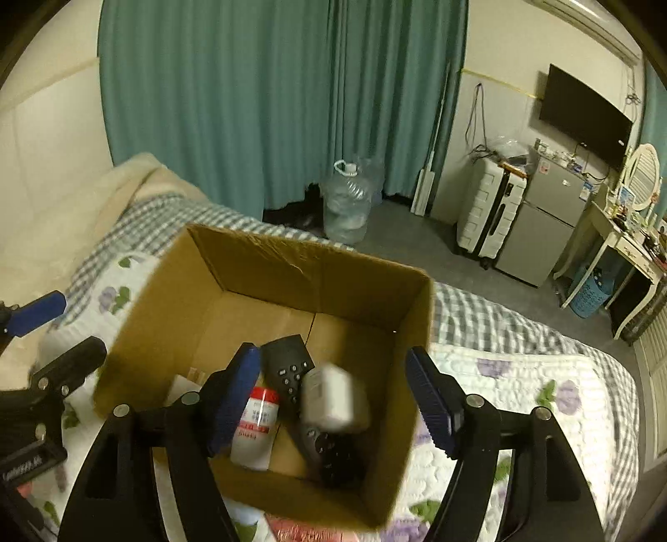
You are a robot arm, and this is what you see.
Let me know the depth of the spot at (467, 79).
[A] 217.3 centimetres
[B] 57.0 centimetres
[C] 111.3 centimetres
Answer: [C]
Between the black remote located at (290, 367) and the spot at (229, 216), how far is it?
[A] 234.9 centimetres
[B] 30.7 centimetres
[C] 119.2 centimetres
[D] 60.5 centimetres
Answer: [B]
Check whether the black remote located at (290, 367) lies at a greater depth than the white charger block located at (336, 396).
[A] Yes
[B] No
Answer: [A]
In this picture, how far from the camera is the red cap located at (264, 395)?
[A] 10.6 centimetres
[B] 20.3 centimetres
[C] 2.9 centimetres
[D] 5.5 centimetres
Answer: [B]
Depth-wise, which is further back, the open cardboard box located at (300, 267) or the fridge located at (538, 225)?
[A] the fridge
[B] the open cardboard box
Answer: [A]
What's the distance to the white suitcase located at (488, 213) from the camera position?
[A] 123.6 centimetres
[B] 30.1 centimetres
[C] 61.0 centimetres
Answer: [A]
